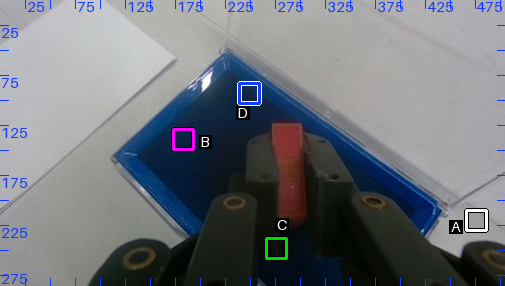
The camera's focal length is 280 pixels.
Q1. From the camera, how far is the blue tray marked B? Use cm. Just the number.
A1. 14.2

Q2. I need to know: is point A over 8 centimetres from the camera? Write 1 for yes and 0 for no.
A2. 1

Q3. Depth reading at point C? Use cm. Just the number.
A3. 8.0

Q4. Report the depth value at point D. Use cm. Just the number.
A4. 14.9

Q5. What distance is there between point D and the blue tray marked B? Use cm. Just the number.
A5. 4.1

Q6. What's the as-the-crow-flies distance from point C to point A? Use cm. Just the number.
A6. 11.2

